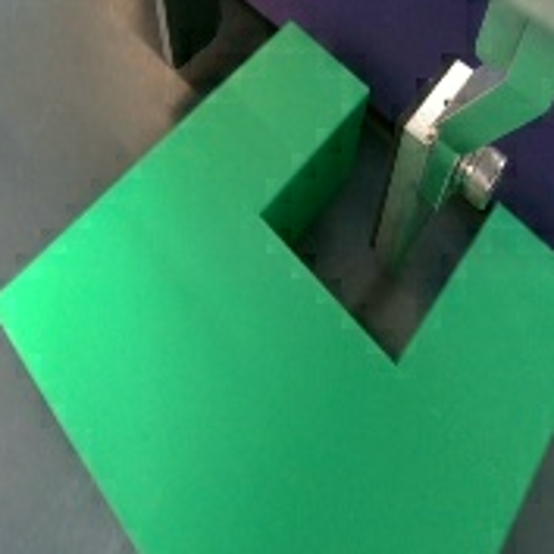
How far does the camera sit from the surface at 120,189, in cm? 11.6
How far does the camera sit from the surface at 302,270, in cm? 11.2
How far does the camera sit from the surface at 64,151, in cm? 15.6
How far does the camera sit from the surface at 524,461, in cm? 10.0
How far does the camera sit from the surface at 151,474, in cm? 9.4
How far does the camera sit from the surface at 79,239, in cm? 11.1
